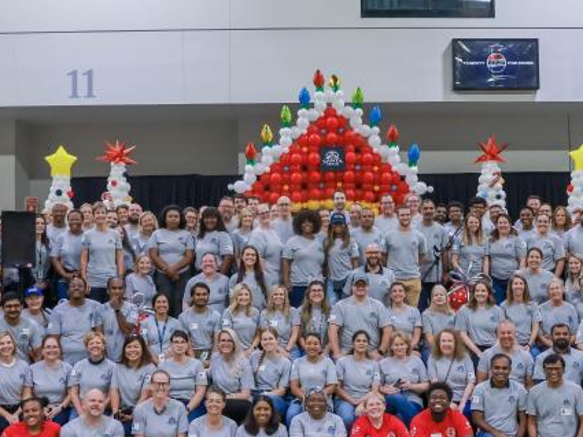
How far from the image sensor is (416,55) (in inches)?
550

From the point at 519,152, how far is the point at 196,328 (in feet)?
25.6

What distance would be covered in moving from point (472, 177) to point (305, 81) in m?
3.14

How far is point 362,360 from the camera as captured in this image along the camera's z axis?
329 inches

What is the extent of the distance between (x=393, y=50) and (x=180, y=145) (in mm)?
3992

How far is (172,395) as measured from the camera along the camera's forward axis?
26.8 feet

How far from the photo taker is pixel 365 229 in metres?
10.0

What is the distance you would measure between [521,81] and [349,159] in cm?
373

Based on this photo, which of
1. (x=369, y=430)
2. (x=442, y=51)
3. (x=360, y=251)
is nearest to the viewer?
(x=369, y=430)

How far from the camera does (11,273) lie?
10094 mm

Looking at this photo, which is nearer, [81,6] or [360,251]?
[360,251]

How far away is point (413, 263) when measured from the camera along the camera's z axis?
391 inches

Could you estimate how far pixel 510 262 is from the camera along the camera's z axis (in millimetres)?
10131

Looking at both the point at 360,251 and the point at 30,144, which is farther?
the point at 30,144

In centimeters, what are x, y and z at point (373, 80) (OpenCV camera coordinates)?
(122, -204, 1394)

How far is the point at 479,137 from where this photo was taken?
15045 mm

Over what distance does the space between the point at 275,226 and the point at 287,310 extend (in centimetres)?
170

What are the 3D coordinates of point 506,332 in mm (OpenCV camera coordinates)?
(1885, 997, 8182)

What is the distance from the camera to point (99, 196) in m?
15.4

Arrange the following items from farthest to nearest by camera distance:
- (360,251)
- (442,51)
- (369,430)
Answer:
(442,51)
(360,251)
(369,430)

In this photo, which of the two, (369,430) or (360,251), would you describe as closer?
(369,430)

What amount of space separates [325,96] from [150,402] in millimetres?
5244

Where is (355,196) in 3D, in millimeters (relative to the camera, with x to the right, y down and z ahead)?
(801, -269, 11660)
